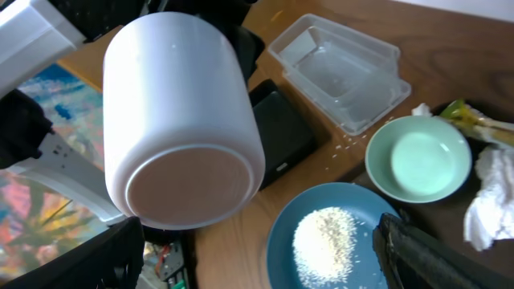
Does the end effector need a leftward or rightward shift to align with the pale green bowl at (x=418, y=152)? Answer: right
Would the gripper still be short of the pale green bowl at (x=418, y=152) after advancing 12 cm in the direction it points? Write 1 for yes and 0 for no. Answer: 1
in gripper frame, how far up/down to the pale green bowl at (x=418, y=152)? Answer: down: 10.0 cm
